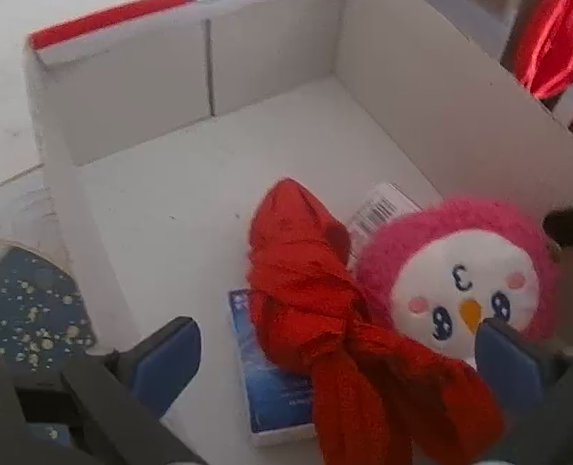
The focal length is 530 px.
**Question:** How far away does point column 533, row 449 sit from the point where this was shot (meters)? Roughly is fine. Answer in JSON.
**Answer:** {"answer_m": 0.06}

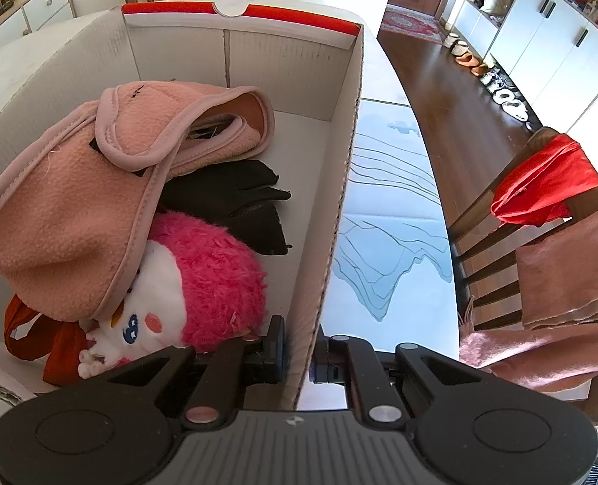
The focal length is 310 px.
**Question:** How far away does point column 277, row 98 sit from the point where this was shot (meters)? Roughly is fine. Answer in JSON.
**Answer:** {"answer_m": 0.26}

